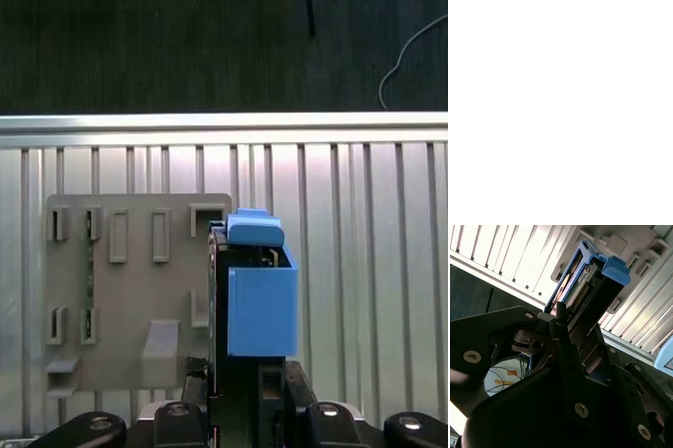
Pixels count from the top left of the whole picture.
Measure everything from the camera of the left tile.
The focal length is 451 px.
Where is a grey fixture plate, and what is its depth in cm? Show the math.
Location: (133, 294)
Edge pixels: (133, 195), (133, 390)
Apparent span = 390 - 195 = 195 px
Real span ~ 21.7 cm
Depth = focal length * real span / apparent span = 451 * 21.7 / 195 = 50.2 cm
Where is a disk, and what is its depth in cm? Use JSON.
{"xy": [256, 290], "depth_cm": 12.2}
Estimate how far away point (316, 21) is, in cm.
137.9
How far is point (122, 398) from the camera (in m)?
0.499
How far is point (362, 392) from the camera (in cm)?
52.0
